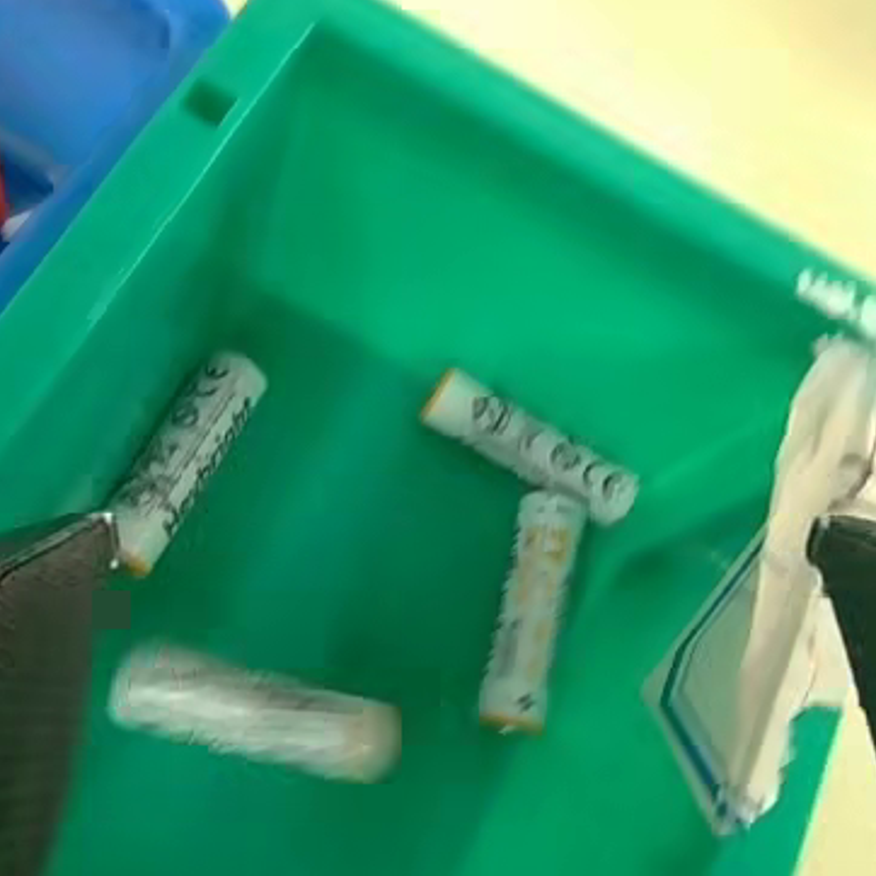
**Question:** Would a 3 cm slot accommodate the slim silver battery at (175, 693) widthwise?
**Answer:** Yes.

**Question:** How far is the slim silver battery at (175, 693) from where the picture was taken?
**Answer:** 18.0 cm.

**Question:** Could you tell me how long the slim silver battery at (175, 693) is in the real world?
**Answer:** 5.7 cm.

